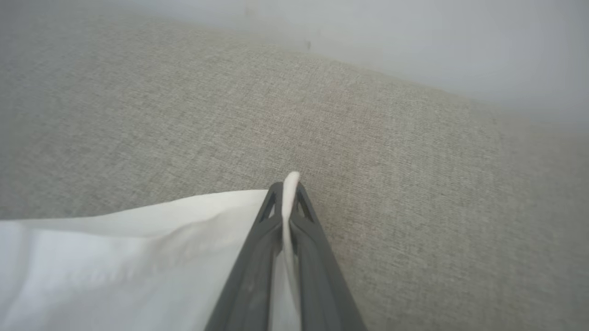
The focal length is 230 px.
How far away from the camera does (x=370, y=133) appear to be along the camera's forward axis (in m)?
0.118

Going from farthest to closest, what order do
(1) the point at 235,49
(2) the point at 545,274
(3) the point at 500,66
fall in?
(3) the point at 500,66
(1) the point at 235,49
(2) the point at 545,274

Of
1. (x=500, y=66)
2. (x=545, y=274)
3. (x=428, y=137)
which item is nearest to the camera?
(x=545, y=274)

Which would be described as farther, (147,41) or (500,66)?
(500,66)

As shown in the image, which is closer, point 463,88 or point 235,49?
point 235,49

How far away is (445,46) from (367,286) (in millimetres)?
291

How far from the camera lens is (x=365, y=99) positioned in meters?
0.131

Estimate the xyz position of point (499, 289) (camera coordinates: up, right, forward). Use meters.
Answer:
(-0.040, 0.077, 0.081)

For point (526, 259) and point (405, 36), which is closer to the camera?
point (526, 259)

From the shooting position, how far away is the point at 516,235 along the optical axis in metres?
0.092

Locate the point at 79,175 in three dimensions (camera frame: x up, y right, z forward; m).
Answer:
(0.003, -0.100, 0.101)

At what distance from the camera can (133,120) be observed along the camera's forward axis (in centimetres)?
11.7

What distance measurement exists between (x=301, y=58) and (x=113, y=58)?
0.127m

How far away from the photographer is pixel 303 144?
0.113m

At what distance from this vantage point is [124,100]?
12.5cm

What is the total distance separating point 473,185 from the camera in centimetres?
10.3

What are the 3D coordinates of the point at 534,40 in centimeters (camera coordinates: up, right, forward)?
(14.4, 24.1, 21.1)

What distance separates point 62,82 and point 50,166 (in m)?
0.068

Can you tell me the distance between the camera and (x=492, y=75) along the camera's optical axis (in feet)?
0.827

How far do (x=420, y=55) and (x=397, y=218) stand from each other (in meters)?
0.261

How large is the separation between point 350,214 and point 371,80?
0.095 m

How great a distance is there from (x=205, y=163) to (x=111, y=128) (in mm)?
58

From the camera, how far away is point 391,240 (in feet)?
0.294
